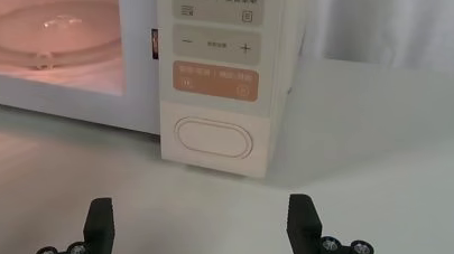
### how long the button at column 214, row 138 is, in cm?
5.6

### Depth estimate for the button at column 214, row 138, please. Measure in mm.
315

